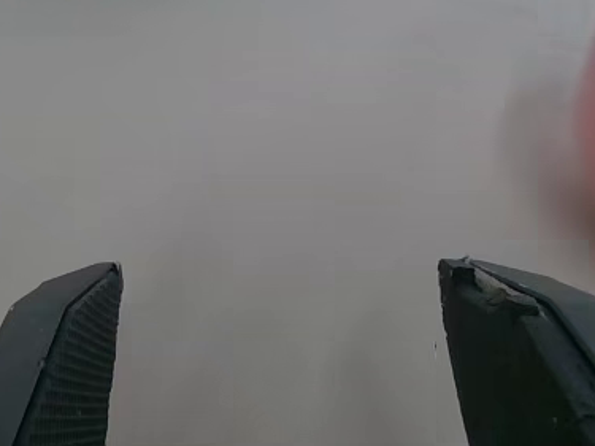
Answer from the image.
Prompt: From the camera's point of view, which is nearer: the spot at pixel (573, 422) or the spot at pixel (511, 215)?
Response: The spot at pixel (573, 422).

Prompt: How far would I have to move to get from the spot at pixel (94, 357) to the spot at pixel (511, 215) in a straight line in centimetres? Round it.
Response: ~16 cm.

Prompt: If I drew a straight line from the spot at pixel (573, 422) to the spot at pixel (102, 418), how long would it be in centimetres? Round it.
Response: ~6 cm.

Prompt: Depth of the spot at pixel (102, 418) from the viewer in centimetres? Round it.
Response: ~9 cm.

